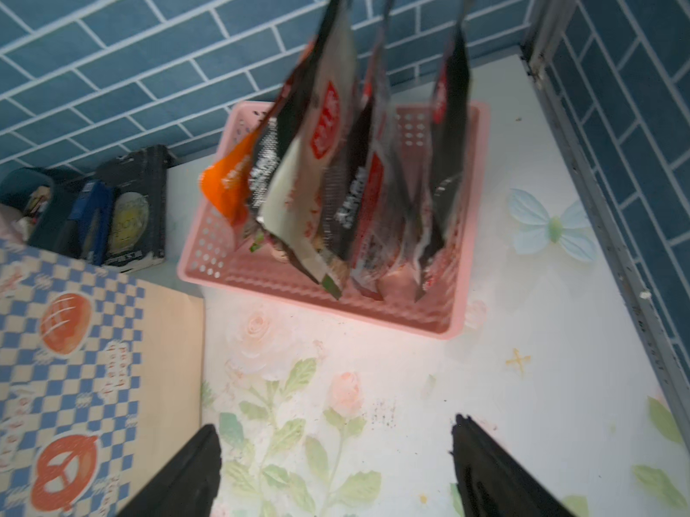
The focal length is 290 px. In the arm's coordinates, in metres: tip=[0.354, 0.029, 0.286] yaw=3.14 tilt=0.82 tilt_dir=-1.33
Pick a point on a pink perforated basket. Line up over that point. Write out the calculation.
Pink perforated basket: pixel (215, 266)
Where the gripper would land: (389, 390)
Offset right in the picture ≈ -0.235 m
Offset up in the picture ≈ 0.152 m
Picture right, in the arm's axes = (cos(yaw), sin(yaw)) = (cos(3.14), sin(3.14)) = (-1.000, 0.002)
Picture up, in the arm's axes = (-sin(yaw), cos(yaw)) = (-0.002, -1.000)
Move = offset right * picture right + offset up * picture up = -0.235 * (-1.000, 0.002) + 0.152 * (-0.002, -1.000) = (0.235, -0.152) m
Target = tip + move = (0.354, 0.029) + (0.235, -0.152) = (0.589, -0.123) m
Distance to move = sqrt(0.235^2 + (-0.152)^2) = 0.280 m
Lined up before the move (within 0.02 m)? 0.280 >= 0.02, so no
